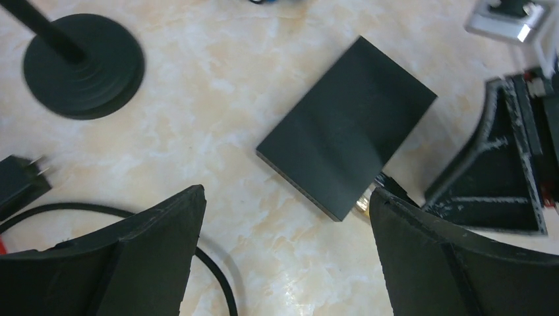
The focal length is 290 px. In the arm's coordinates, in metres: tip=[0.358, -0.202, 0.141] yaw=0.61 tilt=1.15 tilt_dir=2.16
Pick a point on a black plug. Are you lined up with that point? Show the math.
Black plug: pixel (24, 184)
Spot straight below the gripper: (277, 214)
Offset right in the picture ≈ -0.212 m
Offset up in the picture ≈ 0.020 m
Picture right, in the arm's axes = (cos(yaw), sin(yaw)) = (cos(0.61), sin(0.61)) = (0.820, 0.573)
Picture up, in the arm's axes = (-sin(yaw), cos(yaw)) = (-0.573, 0.820)
Move = offset right · picture right + offset up · picture up = -0.212 · (0.820, 0.573) + 0.020 · (-0.573, 0.820) = (-0.185, -0.105) m
Goal = tip + move = (0.358, -0.202) + (-0.185, -0.105) = (0.173, -0.307) m
Length of the move = √((-0.185)² + (-0.105)²) = 0.213 m
Lined up (within 0.02 m)? 0.213 ≥ 0.02, so no
